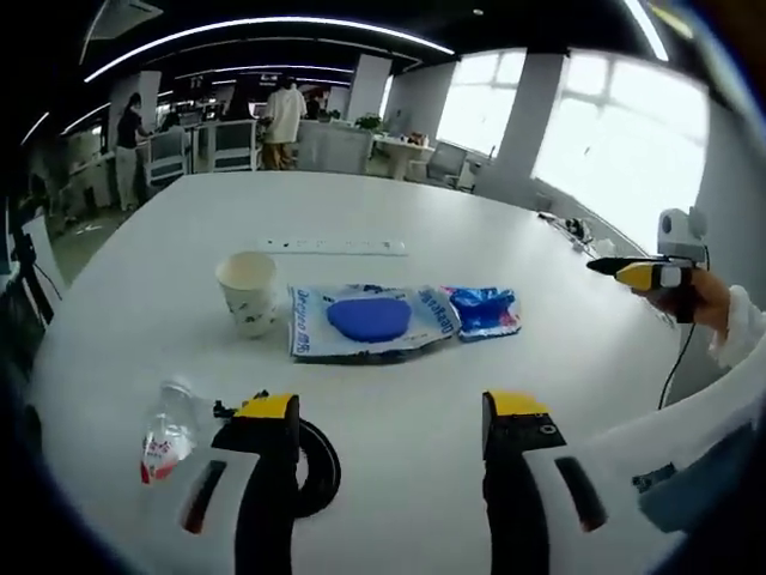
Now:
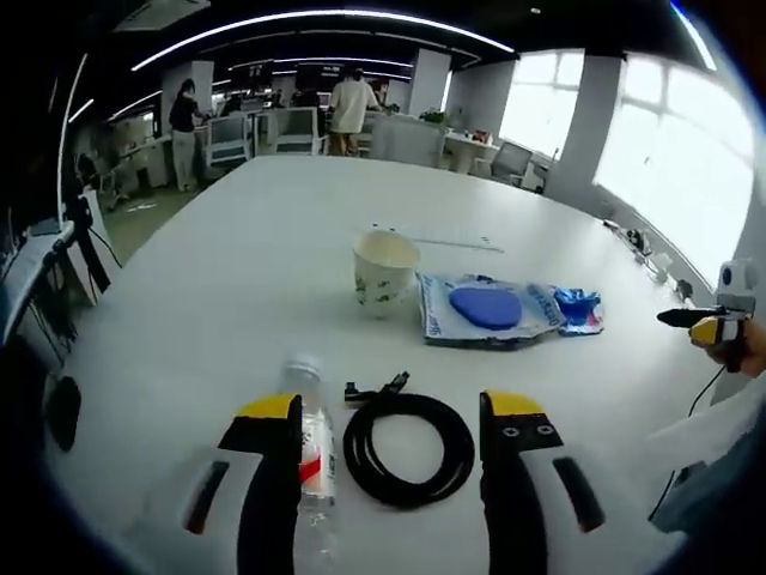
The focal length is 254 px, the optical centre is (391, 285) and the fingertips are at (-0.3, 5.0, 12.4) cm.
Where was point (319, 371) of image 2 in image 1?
[190, 390]
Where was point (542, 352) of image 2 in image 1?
[437, 361]
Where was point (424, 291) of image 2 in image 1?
[295, 308]
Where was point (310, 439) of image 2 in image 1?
[172, 447]
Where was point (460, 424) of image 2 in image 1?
[322, 441]
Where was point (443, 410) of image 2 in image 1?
[305, 427]
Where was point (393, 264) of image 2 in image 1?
[245, 286]
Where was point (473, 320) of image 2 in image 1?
[348, 334]
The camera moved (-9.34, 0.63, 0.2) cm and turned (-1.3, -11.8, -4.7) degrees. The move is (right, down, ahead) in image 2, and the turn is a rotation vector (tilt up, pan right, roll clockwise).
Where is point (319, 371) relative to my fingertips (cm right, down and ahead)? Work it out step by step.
Match in image 1: (190, 390)
Lens distortion: too large to triangulate
Depth ≈ 22.5 cm
Right of the camera ≈ -6.8 cm
Down from the camera ≈ 8.2 cm
Offset = (right, down, depth) - fingertips = (-6.8, 8.2, 22.5) - (-0.3, 5.0, 12.4) = (-6.5, 3.2, 10.1) cm
Between the fingers? no
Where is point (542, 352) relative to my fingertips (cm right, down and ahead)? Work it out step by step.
Match in image 1: (437, 361)
Lens distortion: too large to triangulate
Depth ≈ 28.2 cm
Right of the camera ≈ 19.9 cm
Down from the camera ≈ 8.9 cm
Offset = (right, down, depth) - fingertips = (19.9, 8.9, 28.2) - (-0.3, 5.0, 12.4) = (20.2, 3.9, 15.8) cm
Between the fingers? no
